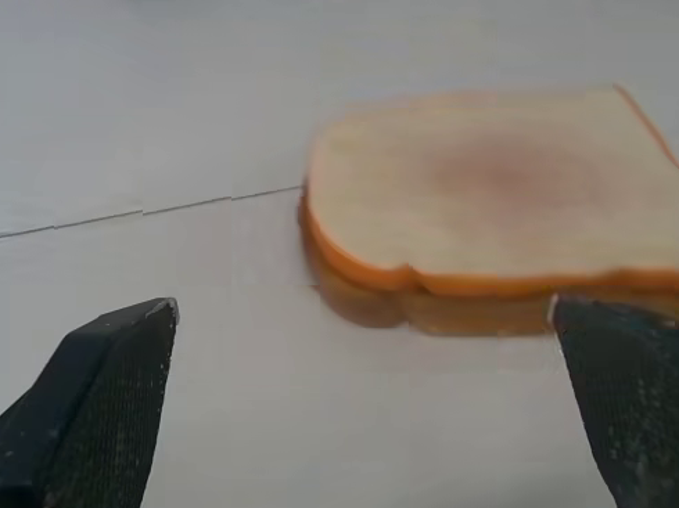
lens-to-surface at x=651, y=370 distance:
74 mm
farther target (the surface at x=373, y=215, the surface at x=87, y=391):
the surface at x=373, y=215
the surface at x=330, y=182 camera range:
211 mm
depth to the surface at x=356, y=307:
185 mm
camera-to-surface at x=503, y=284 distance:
170 mm
